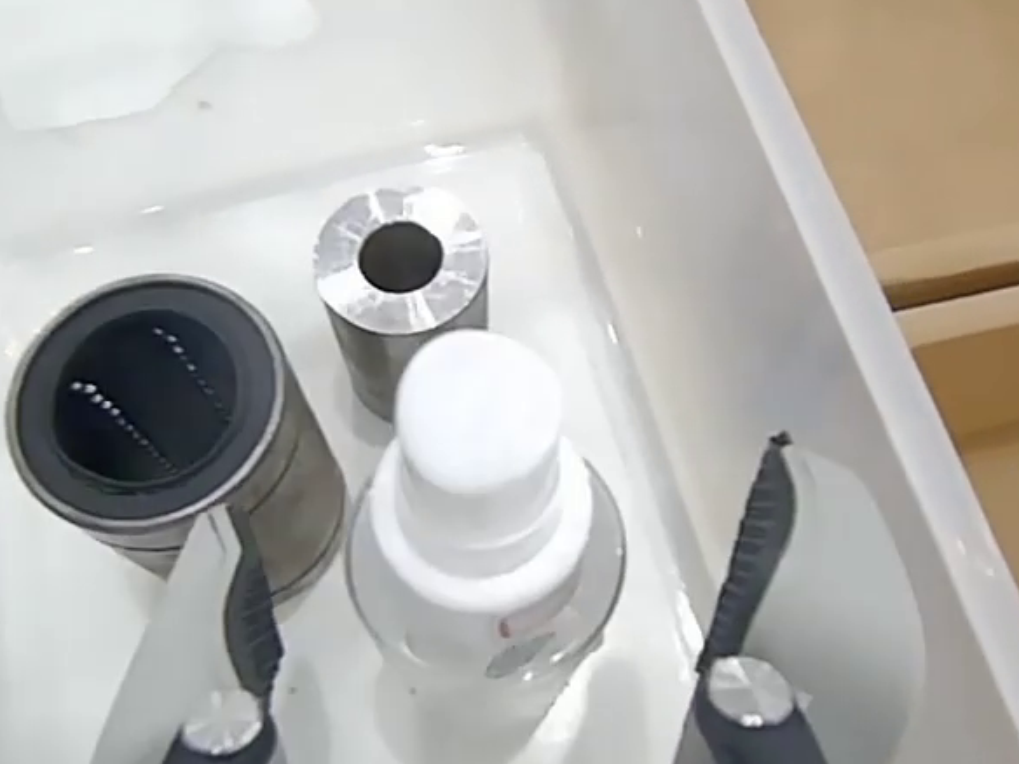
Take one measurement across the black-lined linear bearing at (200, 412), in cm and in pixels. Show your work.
True size ≈ 4.9 cm
Edge pixels: (123, 553), (257, 310)
Size in the image = sqrt((257 - 123)^2 + (553 - 310)^2) = 277 px
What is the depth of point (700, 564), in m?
0.207
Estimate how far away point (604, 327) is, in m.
0.230
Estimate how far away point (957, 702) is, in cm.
11.7
